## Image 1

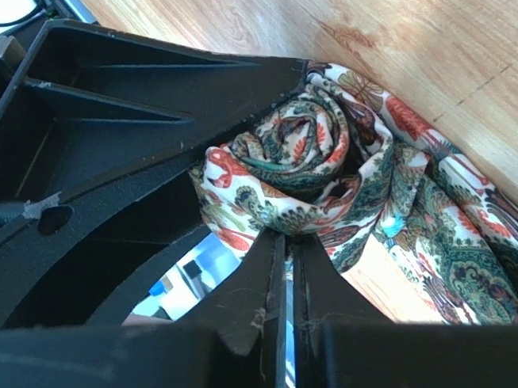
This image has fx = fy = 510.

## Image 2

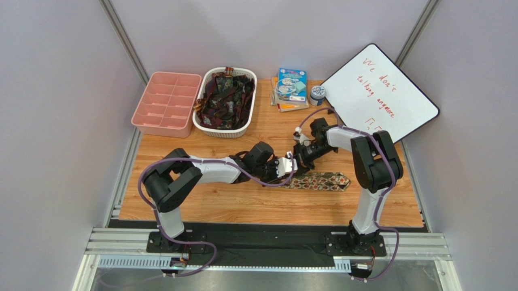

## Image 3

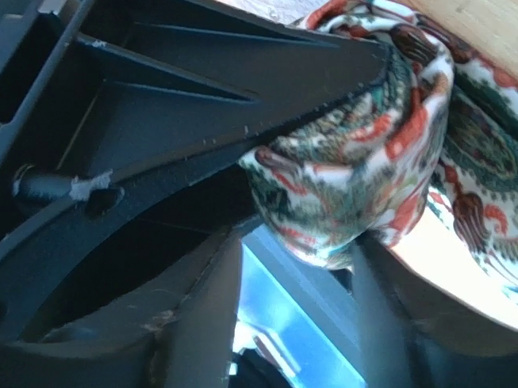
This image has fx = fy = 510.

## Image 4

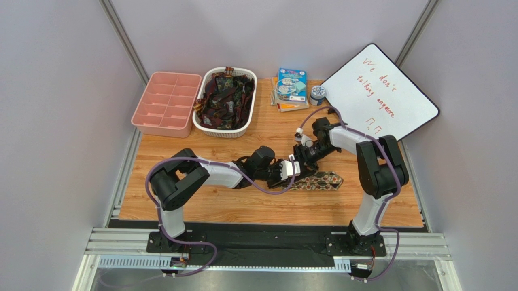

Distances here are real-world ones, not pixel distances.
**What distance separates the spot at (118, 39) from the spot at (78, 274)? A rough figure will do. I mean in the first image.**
Roughly 7 cm.

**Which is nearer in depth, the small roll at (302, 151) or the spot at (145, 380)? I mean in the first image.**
The spot at (145, 380), I think.

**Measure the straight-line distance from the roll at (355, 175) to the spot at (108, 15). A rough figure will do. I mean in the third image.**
8 cm

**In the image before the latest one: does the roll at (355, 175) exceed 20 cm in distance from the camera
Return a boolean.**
false

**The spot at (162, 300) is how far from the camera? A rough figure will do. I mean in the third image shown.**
The spot at (162, 300) sits about 9 cm away.

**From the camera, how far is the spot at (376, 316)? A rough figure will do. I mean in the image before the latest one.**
9 cm.

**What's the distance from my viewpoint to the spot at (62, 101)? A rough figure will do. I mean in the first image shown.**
15 cm, roughly.

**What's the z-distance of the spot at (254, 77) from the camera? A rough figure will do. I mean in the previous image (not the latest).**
Approximately 13 cm.

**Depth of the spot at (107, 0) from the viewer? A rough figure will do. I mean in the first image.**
The spot at (107, 0) sits about 35 cm away.

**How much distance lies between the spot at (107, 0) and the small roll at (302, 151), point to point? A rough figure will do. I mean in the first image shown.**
I'd say 27 cm.

